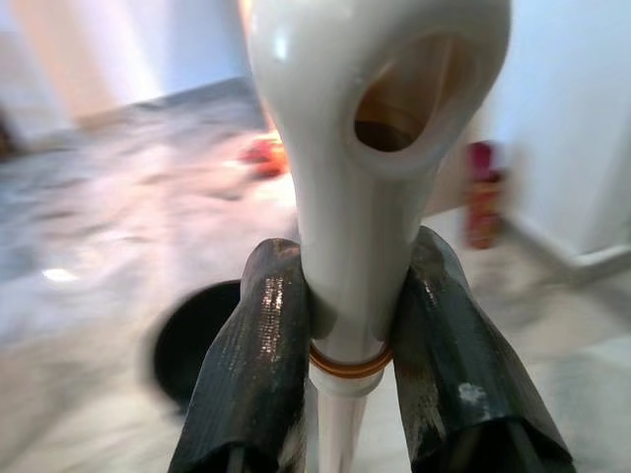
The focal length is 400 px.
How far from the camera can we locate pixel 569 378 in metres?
0.872

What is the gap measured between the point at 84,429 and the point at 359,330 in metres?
1.083

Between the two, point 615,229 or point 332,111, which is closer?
point 332,111

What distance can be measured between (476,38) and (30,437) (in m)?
1.202

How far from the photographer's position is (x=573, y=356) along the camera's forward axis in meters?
0.898

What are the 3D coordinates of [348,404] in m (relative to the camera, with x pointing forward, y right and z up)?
(0.112, 0.008, -0.047)

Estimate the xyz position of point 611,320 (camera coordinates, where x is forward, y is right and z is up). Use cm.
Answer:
(94.6, 68.5, -20.2)

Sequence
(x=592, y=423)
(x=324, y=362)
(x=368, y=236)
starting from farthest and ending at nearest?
(x=592, y=423)
(x=324, y=362)
(x=368, y=236)

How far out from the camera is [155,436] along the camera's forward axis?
0.882m

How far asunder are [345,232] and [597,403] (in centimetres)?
103.0

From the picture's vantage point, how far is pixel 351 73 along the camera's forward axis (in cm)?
7.9

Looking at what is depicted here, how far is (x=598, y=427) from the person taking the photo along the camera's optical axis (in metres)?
0.824

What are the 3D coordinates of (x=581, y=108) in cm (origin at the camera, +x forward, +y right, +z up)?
(87.1, 56.5, 27.2)

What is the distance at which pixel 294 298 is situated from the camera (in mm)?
70

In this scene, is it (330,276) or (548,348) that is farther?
(548,348)

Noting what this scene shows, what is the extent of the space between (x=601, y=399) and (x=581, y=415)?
58mm

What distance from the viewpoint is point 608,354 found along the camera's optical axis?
0.893 m

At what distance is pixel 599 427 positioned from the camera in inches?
32.43

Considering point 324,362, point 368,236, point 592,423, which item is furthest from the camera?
point 592,423

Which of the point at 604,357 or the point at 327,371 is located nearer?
the point at 327,371

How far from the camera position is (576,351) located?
2.972 feet

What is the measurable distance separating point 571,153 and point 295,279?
1.041m

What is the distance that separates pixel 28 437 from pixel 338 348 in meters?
1.159
